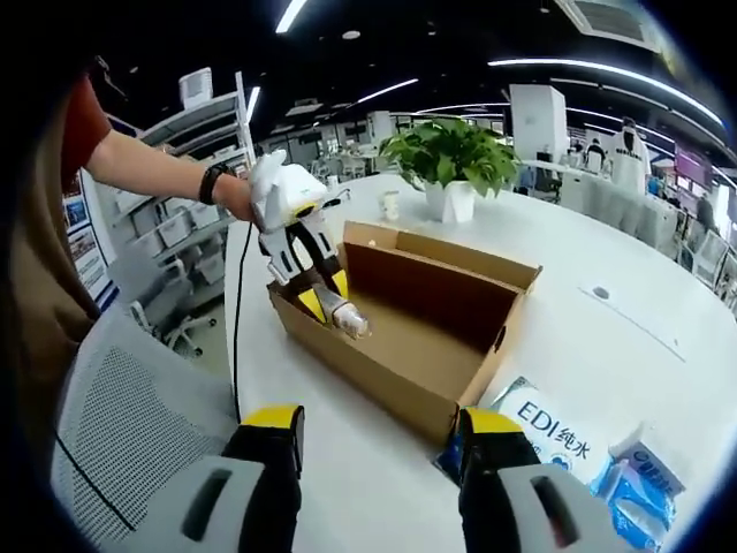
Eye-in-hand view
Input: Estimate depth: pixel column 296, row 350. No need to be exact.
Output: approximately 33 centimetres
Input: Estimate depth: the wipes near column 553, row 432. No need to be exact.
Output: approximately 13 centimetres
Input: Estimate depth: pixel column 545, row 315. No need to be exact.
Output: approximately 31 centimetres
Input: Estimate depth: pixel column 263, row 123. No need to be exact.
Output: approximately 434 centimetres
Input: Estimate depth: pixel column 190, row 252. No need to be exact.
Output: approximately 195 centimetres
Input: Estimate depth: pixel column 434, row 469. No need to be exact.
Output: approximately 18 centimetres
